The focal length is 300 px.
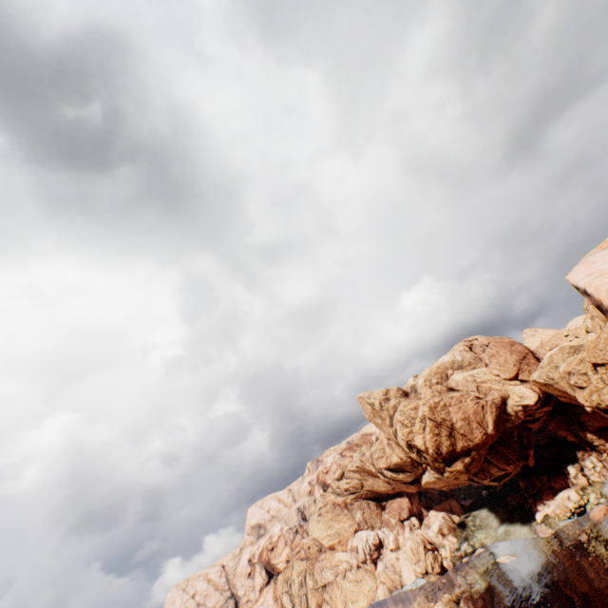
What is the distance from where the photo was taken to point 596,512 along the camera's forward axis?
60375 millimetres

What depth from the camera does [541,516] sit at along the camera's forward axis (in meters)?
68.4

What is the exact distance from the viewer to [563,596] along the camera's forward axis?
45.0m

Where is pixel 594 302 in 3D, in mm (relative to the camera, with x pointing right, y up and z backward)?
(7201, 35, -7543)

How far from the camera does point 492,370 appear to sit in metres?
78.2

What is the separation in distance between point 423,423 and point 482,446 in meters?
12.4

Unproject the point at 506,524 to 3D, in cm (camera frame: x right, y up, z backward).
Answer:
(5033, -5481, -7544)

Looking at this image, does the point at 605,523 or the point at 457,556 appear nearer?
the point at 605,523

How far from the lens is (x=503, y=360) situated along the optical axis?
7775cm

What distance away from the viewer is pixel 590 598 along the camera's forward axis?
4184cm

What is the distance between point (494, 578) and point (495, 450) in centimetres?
2386

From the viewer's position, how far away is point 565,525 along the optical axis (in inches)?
2486

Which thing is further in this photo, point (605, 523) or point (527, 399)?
point (527, 399)

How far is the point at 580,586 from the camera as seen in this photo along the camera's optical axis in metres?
44.8

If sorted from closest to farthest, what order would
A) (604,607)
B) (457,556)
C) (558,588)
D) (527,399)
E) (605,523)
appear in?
(604,607)
(558,588)
(605,523)
(527,399)
(457,556)

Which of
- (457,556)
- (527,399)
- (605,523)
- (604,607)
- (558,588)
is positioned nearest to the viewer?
(604,607)

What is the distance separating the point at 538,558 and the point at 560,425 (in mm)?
32866

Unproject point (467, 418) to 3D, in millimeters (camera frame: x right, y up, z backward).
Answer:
(36252, -25324, -67250)

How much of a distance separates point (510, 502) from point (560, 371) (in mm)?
42793

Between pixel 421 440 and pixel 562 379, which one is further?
pixel 421 440

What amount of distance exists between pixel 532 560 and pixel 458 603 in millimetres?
16346

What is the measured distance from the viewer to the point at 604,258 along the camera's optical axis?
866 centimetres

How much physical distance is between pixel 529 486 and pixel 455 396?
2901 centimetres
